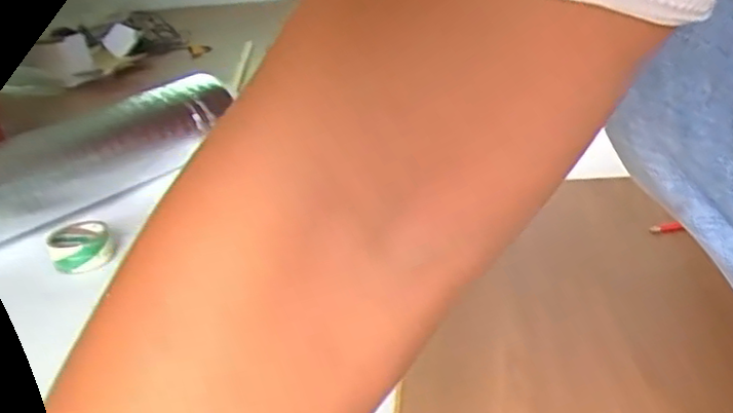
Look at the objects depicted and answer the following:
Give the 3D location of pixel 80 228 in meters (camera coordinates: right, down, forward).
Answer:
(-0.420, 0.032, 0.963)

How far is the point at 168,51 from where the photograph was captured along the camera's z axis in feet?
6.838

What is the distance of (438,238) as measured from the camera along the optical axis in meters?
0.165

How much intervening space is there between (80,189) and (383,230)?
101.1 centimetres

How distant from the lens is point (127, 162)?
1.106 meters

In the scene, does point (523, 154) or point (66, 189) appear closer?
point (523, 154)

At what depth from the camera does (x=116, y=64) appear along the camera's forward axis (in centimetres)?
192.7

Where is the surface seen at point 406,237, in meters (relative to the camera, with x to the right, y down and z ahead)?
(0.010, 0.008, 0.164)

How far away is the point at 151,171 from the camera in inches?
45.01

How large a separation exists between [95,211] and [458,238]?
1.055 m

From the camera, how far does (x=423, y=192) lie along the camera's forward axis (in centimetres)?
15.8

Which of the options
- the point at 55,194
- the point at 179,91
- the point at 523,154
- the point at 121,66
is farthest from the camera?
the point at 121,66

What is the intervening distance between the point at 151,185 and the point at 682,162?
1.064m

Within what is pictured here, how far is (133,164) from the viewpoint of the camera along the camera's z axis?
3.648ft

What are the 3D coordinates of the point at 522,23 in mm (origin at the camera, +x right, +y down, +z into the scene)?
(31, -37, 131)

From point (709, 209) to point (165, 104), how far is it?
1.074 meters

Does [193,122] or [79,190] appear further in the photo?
[193,122]

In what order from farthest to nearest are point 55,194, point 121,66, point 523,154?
point 121,66 > point 55,194 > point 523,154

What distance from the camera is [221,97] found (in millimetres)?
1221

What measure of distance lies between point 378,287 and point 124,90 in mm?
1914

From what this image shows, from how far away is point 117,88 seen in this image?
1.873 meters

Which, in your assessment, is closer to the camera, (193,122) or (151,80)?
(193,122)

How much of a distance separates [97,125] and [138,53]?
1.029m
